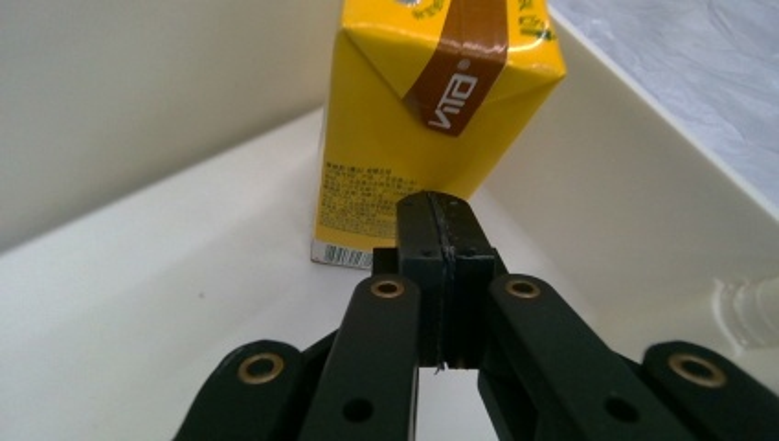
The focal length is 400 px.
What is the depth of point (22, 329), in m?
0.134
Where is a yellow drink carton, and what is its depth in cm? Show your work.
Pixel: (432, 111)
Opposite edges: (325, 123), (515, 139)
Size in pixels = √((515 − 325)² + (139 − 123)²) = 191 px
True size ≈ 4.0 cm
Depth = focal length × true size / size in pixels = 400 × 4.0 / 191 = 8.4 cm
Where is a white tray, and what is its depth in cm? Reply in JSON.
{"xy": [138, 304], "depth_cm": 14.3}
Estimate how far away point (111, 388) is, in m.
0.131
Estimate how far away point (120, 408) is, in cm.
12.9
